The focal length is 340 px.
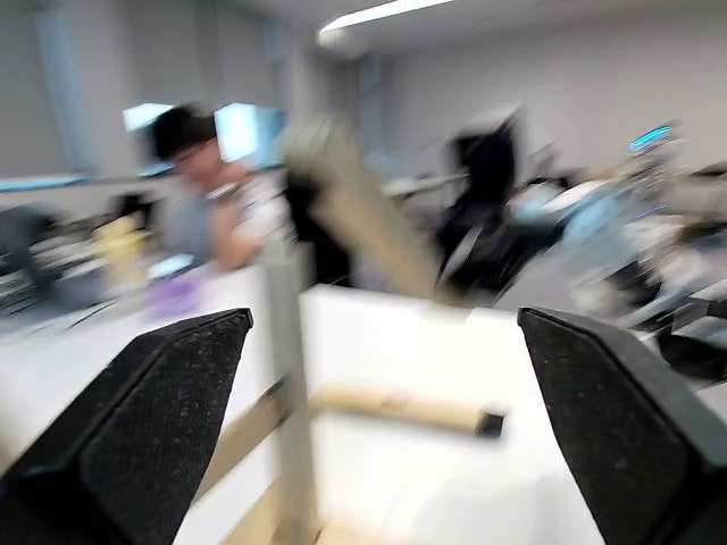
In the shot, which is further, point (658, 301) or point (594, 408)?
point (658, 301)

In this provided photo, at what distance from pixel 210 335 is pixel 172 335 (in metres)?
0.011

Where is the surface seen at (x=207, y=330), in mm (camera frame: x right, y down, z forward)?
(-37, 9, 78)

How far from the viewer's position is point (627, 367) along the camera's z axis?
0.058 meters

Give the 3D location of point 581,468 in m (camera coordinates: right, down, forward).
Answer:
(0.041, 0.035, 0.068)

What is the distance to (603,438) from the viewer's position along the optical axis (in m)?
0.062

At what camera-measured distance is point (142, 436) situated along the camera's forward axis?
57 mm

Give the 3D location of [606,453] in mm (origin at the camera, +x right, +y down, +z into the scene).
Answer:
(41, 29, 61)

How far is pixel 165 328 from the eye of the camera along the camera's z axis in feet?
0.243

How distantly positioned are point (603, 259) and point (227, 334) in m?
0.305

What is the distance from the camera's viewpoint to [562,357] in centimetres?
7.6

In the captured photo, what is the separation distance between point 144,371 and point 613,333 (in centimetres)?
8.7

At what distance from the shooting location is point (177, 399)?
66 millimetres

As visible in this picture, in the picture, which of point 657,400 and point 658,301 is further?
point 658,301

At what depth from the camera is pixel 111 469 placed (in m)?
0.051

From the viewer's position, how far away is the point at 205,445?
0.074 meters

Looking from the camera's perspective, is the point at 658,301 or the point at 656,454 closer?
the point at 656,454

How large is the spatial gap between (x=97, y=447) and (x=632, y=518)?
0.082m

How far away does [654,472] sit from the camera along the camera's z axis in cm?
5.1

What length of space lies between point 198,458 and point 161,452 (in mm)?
12
